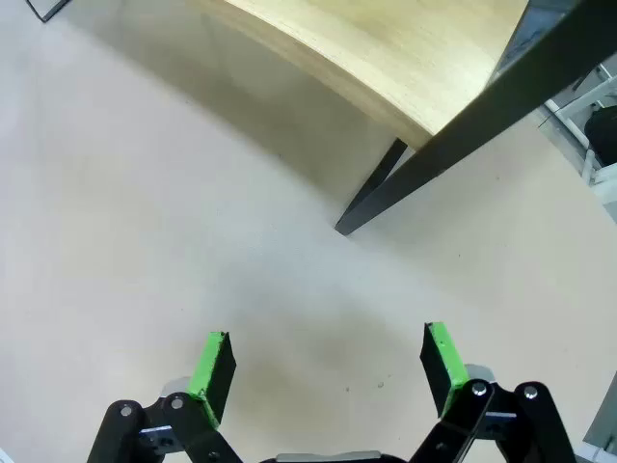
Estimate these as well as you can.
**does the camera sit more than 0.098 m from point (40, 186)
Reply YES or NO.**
YES

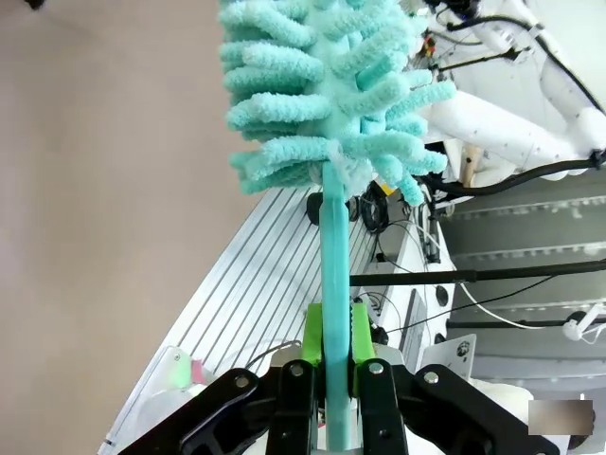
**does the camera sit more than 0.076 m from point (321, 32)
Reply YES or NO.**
YES

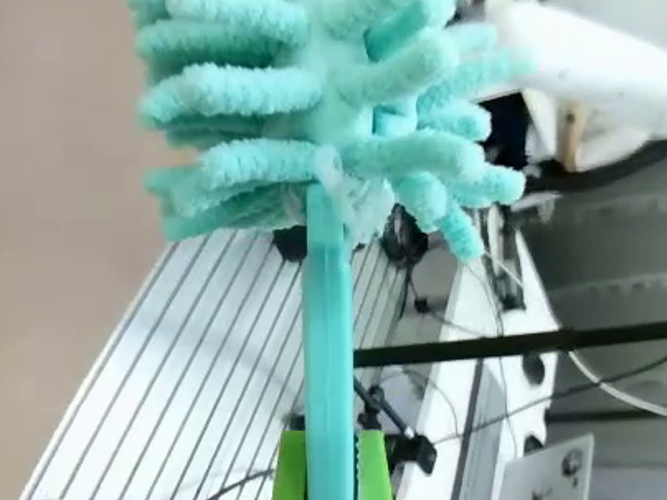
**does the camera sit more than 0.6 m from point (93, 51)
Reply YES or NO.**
NO

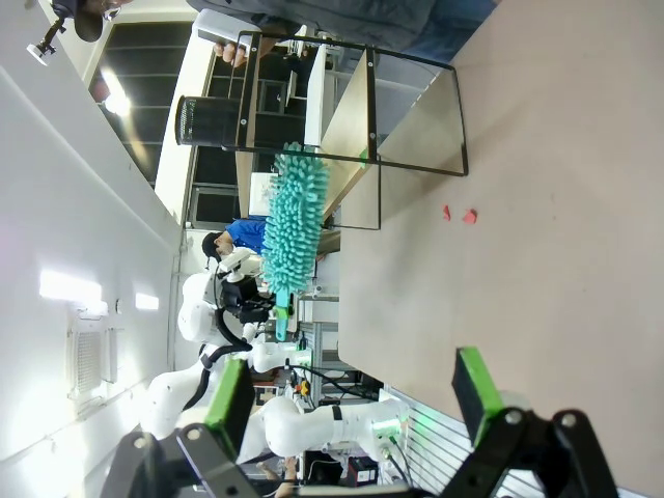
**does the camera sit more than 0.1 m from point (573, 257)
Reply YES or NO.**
YES

